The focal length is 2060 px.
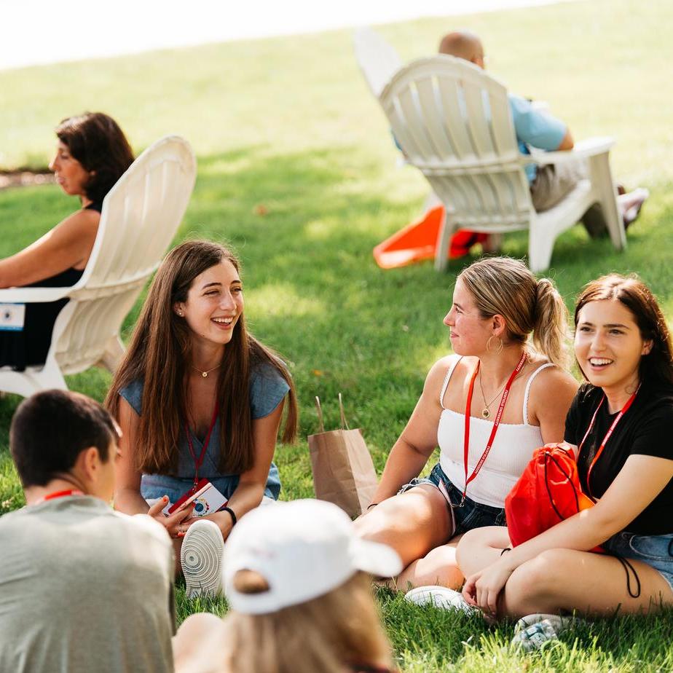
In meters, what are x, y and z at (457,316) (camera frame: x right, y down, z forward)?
(0.42, -0.07, 7.14)

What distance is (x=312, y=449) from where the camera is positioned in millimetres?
7863

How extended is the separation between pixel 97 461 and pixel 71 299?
5.65 m

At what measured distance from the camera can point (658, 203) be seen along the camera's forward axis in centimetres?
1681

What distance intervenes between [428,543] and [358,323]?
5786 millimetres

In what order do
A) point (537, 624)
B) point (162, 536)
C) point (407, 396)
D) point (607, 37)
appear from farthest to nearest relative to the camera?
1. point (607, 37)
2. point (407, 396)
3. point (537, 624)
4. point (162, 536)

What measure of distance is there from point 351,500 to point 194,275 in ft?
3.56

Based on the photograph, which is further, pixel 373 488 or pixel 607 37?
pixel 607 37

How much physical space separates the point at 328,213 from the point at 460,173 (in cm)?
561

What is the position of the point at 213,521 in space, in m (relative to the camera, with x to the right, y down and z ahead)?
(-0.43, 0.64, 7.14)

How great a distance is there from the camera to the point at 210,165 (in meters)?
26.4

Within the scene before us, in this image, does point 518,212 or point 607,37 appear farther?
point 607,37

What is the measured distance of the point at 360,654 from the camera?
12.0ft

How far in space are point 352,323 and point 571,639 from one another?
7.13 m

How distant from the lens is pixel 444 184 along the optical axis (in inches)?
573

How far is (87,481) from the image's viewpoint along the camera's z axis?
4.53m

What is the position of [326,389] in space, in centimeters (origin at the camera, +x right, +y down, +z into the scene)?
(-5, 28, 1097)

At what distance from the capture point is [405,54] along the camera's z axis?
131ft

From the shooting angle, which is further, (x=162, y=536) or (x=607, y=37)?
(x=607, y=37)

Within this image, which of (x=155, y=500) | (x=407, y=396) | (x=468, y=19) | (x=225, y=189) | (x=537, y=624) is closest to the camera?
(x=537, y=624)

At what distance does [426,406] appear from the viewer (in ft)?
25.2

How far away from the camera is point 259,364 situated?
313 inches

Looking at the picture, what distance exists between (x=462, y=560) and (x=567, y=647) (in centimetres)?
106
